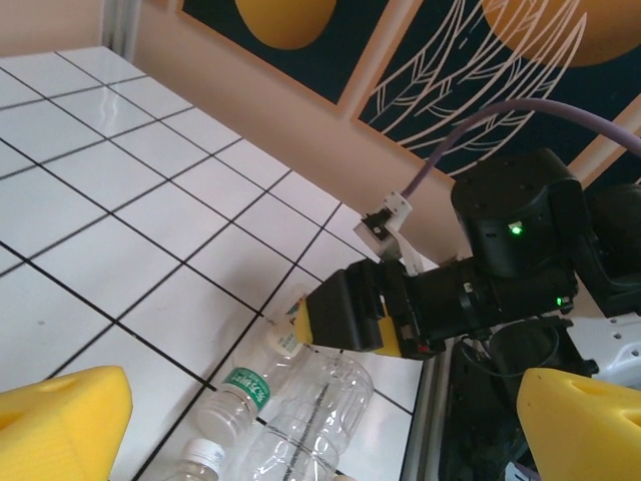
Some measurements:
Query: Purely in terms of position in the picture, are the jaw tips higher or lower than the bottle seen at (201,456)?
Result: Higher.
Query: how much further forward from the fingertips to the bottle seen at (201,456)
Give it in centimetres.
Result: Roughly 10.5 centimeters.
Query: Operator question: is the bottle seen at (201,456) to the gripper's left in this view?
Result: Yes.
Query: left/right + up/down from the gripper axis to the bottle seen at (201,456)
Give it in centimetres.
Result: Left 8.1 centimeters and down 17.6 centimeters.
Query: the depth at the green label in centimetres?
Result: Roughly 31.9 centimeters.
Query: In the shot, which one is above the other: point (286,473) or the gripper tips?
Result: The gripper tips.
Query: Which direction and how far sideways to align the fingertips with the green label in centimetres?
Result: Left 6.3 centimeters.
